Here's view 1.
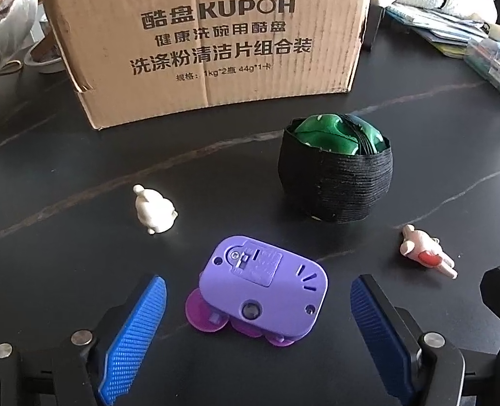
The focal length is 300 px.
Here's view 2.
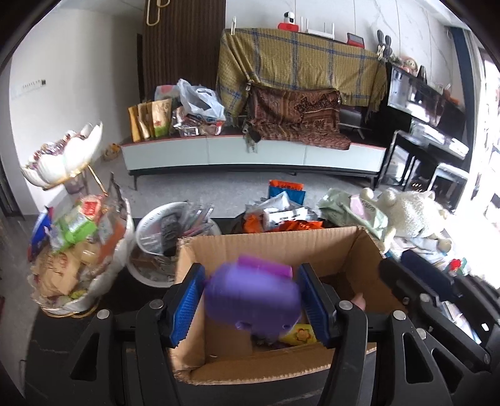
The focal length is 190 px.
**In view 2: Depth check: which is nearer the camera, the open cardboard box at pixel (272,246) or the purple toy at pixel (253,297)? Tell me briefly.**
Should be the purple toy.

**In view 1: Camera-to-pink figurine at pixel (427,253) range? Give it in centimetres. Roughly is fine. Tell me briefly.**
About 15 centimetres.

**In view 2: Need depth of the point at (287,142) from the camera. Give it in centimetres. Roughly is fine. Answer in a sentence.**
The camera is 115 centimetres from the point at (287,142).

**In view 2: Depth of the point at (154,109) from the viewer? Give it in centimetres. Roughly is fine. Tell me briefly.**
Somewhere near 104 centimetres.

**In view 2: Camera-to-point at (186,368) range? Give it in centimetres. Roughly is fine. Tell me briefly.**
Maybe 11 centimetres.

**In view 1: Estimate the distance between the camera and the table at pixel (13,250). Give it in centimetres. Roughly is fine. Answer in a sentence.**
I'd say 17 centimetres.

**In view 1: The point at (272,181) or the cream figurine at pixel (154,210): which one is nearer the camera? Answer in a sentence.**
It looks like the cream figurine at pixel (154,210) is nearer.

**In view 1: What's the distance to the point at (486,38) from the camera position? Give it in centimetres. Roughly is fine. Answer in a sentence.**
I'd estimate 33 centimetres.

